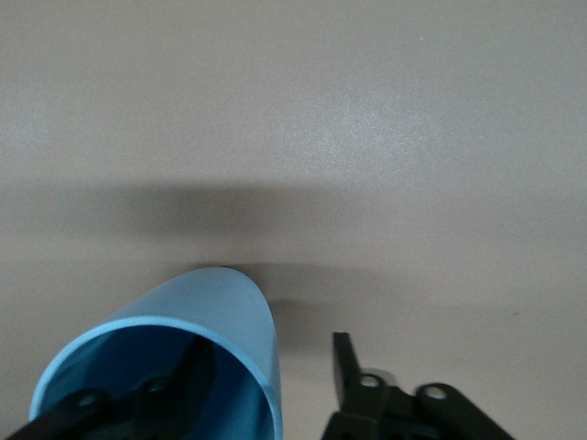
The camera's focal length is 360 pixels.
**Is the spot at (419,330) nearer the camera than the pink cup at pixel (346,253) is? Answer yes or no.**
not in view

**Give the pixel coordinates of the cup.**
(215,316)

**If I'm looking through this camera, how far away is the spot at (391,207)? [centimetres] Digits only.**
19.9

